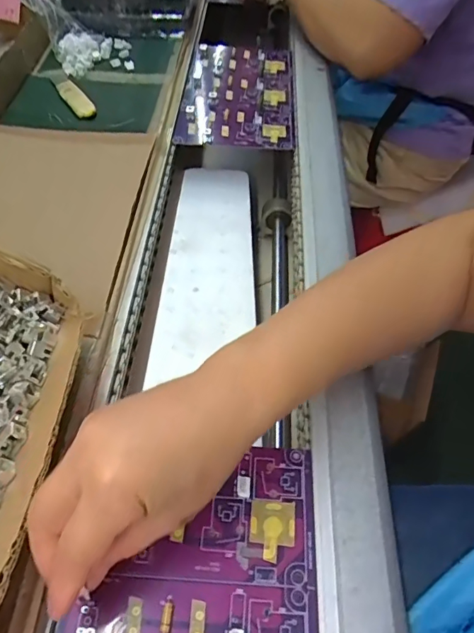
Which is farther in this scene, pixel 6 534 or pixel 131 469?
pixel 6 534

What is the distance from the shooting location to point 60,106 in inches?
22.67

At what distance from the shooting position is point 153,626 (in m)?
0.26

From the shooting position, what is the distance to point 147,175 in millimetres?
488

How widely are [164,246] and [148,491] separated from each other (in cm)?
33.2

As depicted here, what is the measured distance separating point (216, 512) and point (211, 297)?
22.7 centimetres

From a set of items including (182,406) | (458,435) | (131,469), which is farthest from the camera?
(458,435)

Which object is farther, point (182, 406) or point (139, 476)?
point (182, 406)

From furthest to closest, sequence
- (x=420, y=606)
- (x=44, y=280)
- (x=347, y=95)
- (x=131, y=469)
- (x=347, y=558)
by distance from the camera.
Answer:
(x=347, y=95) > (x=420, y=606) > (x=44, y=280) > (x=347, y=558) > (x=131, y=469)

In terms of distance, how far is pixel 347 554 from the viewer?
27.4 centimetres

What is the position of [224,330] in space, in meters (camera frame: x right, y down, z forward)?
(-0.012, 0.013, 0.447)

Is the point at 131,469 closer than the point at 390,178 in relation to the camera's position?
Yes

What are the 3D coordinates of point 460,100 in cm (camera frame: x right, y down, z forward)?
(35.6, -34.4, 73.9)

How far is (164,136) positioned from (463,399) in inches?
33.94

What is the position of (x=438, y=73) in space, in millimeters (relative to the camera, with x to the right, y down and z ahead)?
(287, -345, 662)

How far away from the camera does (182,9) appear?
71.4cm

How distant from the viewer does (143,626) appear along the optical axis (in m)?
0.26

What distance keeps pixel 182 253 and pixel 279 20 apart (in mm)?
761

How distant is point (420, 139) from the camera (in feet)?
2.54

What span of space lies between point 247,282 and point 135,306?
0.13m

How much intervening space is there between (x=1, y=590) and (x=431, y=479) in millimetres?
1130

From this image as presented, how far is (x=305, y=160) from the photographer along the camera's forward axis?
513 millimetres

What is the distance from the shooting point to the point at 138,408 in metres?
0.24
